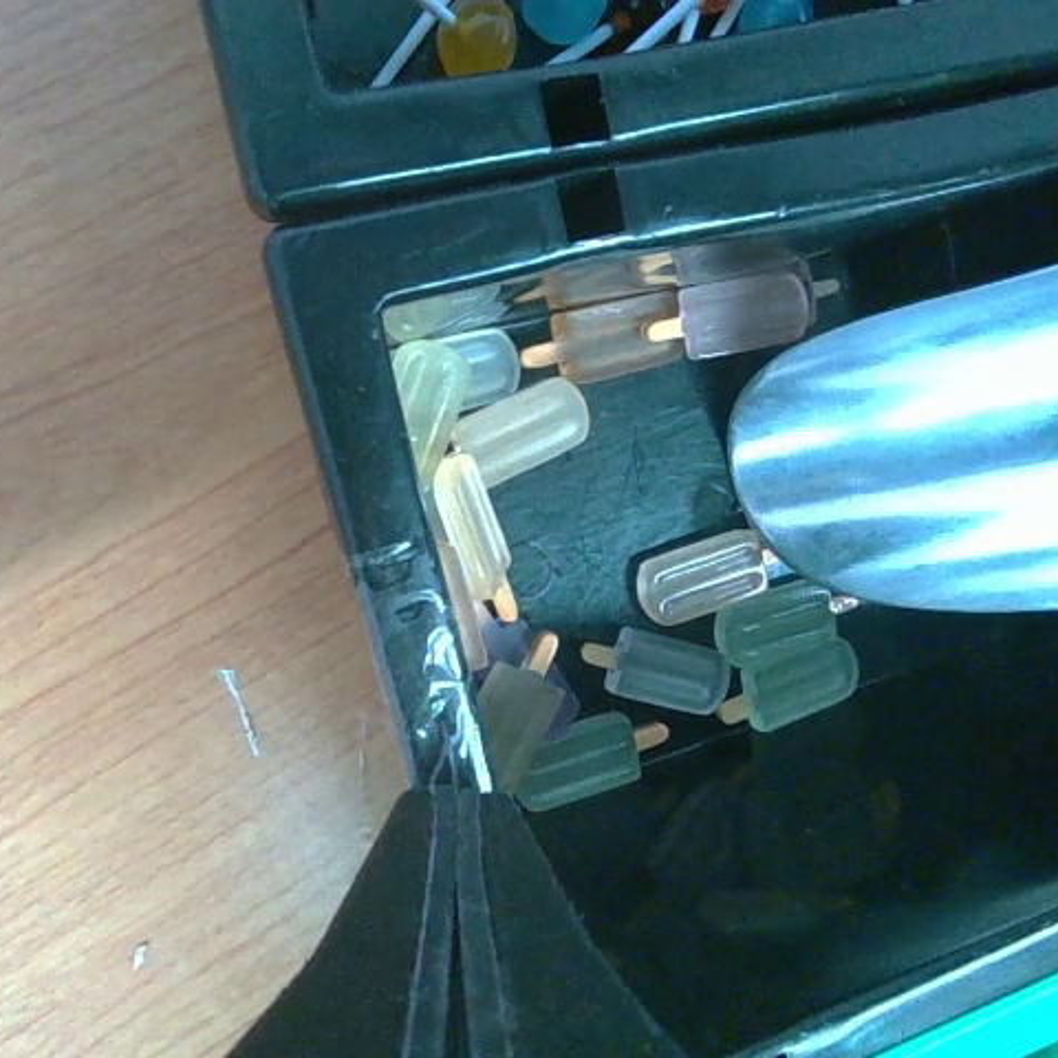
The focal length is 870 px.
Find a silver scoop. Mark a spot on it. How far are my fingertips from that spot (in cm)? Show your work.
Where the fingertips would meet: pixel (458, 844), depth ≈ 9.5 cm
Silver scoop: pixel (948, 452), depth ≈ 14.7 cm
Forward = object depth − fingertip depth = 14.7 − 9.5 = 5.2 cm
Right of the fingertips ≈ 8.4 cm
Down from the fingertips ≈ -4.8 cm
Distance = √(forward² + right² + down²) = √(5.2² + 8.4² + (-4.8)²) = 11.0 cm
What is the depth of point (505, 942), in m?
0.06
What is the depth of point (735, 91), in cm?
9.2
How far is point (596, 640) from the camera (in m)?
0.18
